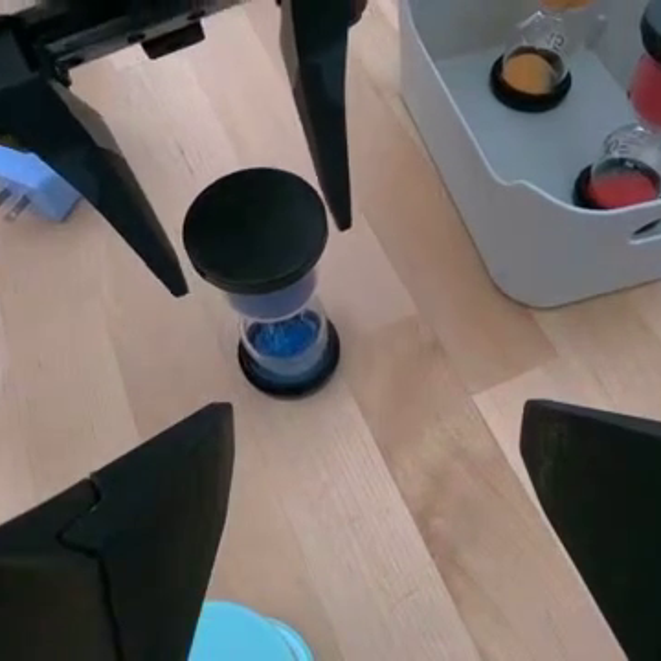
In a mirrored copy of this image, which would be further left, the black-capped sand timer at (x=265, y=303) or the orange-sand timer at (x=531, y=70)?
[A] the orange-sand timer [B] the black-capped sand timer
A
If an editor dragged the two together until they overlapped, respecting occlusion by depth, which of the black-capped sand timer at (x=265, y=303) or the orange-sand timer at (x=531, y=70) would get covered?
[A] the orange-sand timer [B] the black-capped sand timer
A
Suppose the picture were reflected as in a mirror. Where would the pale blue plug-shaped cube at (x=21, y=184) sit relative to the gripper, left or right?
[A] left [B] right
B
If the orange-sand timer at (x=531, y=70) is the target, which direction of camera turn would correct the aim, left or right?
[A] left [B] right
B
To push the pale blue plug-shaped cube at (x=21, y=184) toward the gripper, which side of it should your hand go on, right or left, as seen from the camera?
[A] left [B] right
A
If a torch held at the camera lights two identical objects, which ends up lit more strongly, the black-capped sand timer at (x=265, y=303) or the orange-sand timer at (x=531, y=70)?
[A] the orange-sand timer [B] the black-capped sand timer
B
